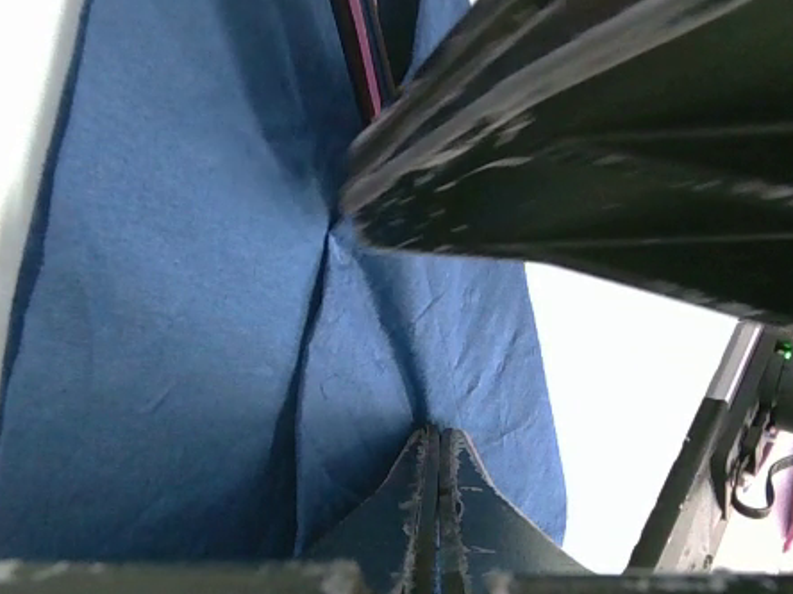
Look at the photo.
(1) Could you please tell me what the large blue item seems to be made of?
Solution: It seems to be made of woven or knitted fabric.
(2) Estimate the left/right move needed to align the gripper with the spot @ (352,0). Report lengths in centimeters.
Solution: Left by 1.2 cm.
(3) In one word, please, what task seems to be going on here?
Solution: Folding
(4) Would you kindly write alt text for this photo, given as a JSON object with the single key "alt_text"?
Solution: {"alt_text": "Close-up of creased blue cloth on a white surface, with a large dark tapered object reaching in from the upper right and gripper fingers at the bottom."}
